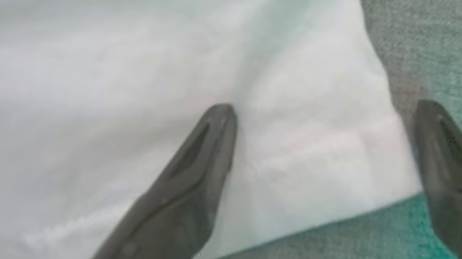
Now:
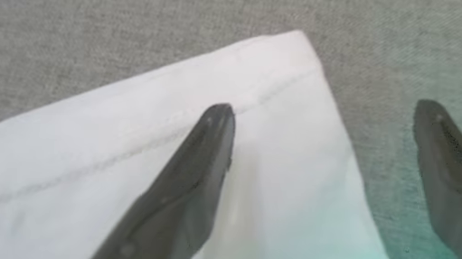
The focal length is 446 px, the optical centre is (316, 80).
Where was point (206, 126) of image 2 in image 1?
on the gripper
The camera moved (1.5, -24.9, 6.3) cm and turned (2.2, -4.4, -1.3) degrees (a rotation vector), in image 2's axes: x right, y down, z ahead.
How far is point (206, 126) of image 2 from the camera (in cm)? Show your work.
Same point in image 1: it moves with the camera, so can't triangulate
Depth: about 9.7 cm
